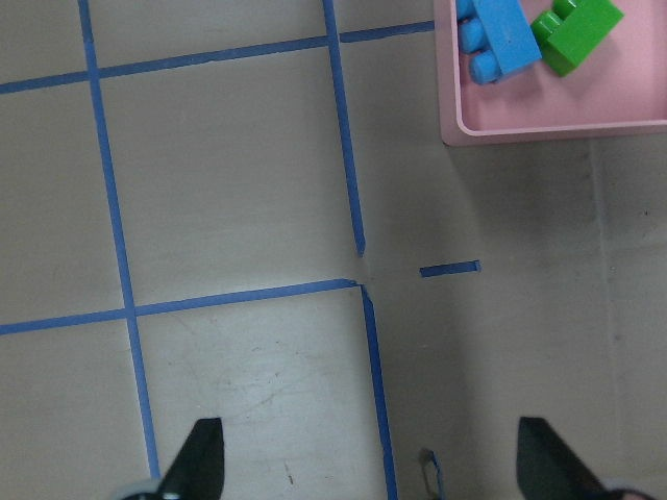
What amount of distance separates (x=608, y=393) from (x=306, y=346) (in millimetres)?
312

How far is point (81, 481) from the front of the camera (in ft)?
1.64

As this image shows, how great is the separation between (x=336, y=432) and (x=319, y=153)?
11.26 inches

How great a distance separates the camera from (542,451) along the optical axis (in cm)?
12.9

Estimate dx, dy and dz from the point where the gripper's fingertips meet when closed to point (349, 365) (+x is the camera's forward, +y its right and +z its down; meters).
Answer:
(0.333, 0.000, 0.060)

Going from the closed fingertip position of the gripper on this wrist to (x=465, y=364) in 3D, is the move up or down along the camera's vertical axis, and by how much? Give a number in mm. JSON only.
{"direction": "down", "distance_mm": 59}

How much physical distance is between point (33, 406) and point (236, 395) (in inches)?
8.29

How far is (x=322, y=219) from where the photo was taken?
486 mm

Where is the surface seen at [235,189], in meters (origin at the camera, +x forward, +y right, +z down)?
(0.486, -0.104, -0.061)

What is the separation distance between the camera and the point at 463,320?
49.0 cm

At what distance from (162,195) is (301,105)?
0.548 ft

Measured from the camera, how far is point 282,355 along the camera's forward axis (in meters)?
0.49

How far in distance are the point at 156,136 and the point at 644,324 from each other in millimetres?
529

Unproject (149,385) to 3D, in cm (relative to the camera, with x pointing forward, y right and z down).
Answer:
(49.6, -19.4, 14.1)

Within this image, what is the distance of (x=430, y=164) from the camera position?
0.48 meters

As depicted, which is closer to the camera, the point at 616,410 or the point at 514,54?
the point at 514,54

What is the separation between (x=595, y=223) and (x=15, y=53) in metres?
0.61

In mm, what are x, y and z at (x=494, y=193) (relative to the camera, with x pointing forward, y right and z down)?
(484, 157, -56)

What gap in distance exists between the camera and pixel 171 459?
0.50m

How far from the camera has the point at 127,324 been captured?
1.617ft

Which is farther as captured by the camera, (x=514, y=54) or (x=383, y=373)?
(x=383, y=373)

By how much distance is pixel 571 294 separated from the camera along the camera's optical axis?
0.49 metres

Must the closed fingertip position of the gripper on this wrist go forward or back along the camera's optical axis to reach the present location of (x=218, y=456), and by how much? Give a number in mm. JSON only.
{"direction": "back", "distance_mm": 22}

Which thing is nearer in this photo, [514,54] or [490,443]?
[514,54]

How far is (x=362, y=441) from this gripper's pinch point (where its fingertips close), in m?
0.36
